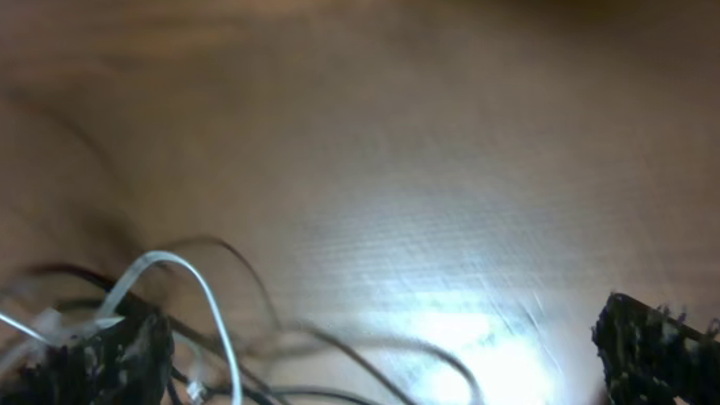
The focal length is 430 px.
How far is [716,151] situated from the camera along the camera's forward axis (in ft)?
0.621

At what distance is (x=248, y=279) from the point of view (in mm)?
269

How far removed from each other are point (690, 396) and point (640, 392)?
0.054 feet

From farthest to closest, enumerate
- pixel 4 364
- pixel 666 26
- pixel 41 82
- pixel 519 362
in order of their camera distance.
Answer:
pixel 4 364, pixel 41 82, pixel 519 362, pixel 666 26

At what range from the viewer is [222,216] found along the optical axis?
0.264 m

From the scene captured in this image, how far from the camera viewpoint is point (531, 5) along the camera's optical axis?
0.644 ft

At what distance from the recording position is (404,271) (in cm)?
24.1

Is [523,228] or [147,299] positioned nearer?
[523,228]

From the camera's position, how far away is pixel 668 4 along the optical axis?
0.182 m

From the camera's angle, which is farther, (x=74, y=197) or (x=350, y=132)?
(x=74, y=197)

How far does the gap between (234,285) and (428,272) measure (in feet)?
0.404

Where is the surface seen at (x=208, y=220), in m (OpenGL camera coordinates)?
(-0.094, -0.011, -0.267)

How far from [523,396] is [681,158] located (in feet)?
0.489

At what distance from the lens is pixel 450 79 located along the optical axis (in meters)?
0.213

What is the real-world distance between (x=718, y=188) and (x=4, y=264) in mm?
451

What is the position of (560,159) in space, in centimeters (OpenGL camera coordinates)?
(10.0, 2.1, -20.8)

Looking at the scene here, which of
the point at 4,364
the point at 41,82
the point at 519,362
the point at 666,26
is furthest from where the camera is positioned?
the point at 4,364

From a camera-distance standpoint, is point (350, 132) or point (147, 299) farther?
point (147, 299)

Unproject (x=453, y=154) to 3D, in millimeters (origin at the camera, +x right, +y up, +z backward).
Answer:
(49, 25, -220)

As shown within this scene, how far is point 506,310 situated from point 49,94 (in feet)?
1.029

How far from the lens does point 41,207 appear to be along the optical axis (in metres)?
0.300

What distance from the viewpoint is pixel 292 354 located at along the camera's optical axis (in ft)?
0.893

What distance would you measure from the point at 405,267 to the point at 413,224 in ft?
0.085
